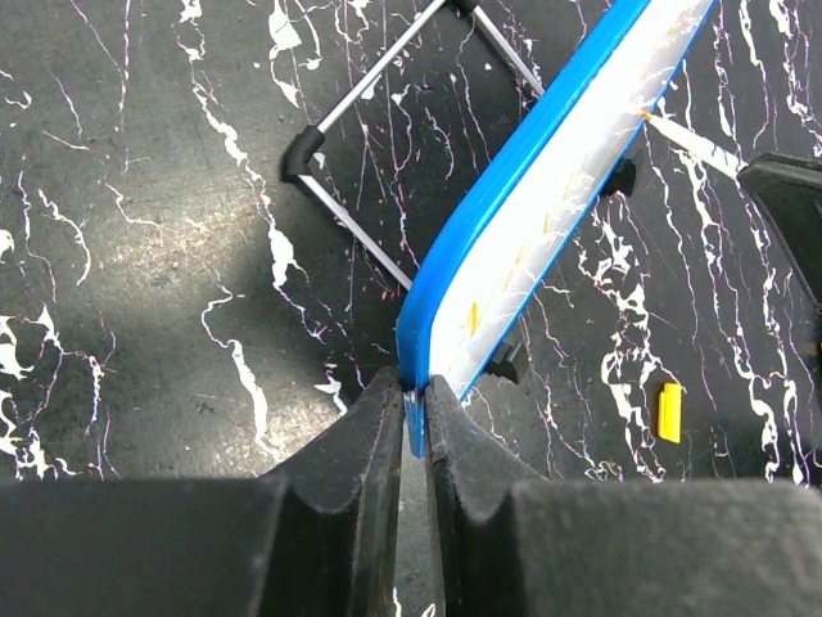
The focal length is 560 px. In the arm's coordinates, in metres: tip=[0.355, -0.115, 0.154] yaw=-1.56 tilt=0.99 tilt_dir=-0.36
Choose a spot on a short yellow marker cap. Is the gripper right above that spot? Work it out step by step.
Short yellow marker cap: at (669, 399)
Going straight down, the gripper lands at: (277, 354)
Error right in the image ~ 0.279 m
Error up in the image ~ -0.037 m
Image right, in the arm's axes = (cos(yaw), sin(yaw)) = (cos(-1.56), sin(-1.56)) = (0.011, -1.000)
Image up, in the arm's axes = (-sin(yaw), cos(yaw)) = (1.000, 0.011)
Move = error right * image right + error up * image up = 0.279 * (0.011, -1.000) + (-0.037) * (1.000, 0.011) = (-0.034, -0.279) m
Target = tip + move = (0.355, -0.115) + (-0.034, -0.279) = (0.321, -0.394) m
Distance to move = sqrt((-0.034)**2 + (-0.279)**2) = 0.281 m
Lined up (within 0.02 m)? 0.281 >= 0.02, so no
